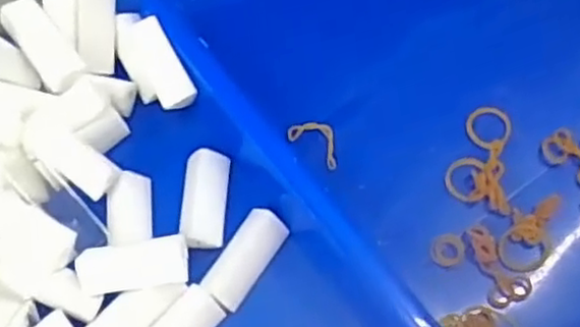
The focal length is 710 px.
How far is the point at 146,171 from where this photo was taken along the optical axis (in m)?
0.356

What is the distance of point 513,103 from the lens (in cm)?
36.2

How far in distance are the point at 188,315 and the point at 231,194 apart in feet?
0.203

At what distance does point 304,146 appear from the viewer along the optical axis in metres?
0.351

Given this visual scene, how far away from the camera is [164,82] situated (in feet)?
1.148

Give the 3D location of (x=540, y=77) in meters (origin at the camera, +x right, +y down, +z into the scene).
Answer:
(0.134, -0.046, 0.370)

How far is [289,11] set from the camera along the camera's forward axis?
40.4cm

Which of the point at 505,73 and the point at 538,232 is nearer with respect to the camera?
the point at 538,232

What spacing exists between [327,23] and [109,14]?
0.121m

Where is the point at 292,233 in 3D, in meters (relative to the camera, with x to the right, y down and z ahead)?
(0.001, 0.033, 0.332)

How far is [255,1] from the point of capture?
39.8 centimetres

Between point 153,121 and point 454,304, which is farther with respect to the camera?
point 153,121

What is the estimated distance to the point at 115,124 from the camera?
350mm

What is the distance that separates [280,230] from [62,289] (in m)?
0.099

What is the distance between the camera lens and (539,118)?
35.3 centimetres

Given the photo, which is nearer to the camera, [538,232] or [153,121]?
[538,232]

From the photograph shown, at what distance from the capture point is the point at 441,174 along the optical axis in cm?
34.3

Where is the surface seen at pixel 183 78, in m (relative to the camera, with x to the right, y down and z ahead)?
(-0.052, -0.042, 0.348)

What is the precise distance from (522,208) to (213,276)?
147 mm

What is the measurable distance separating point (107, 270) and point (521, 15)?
0.257 metres

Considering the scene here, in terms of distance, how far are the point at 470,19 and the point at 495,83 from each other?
4.5 centimetres
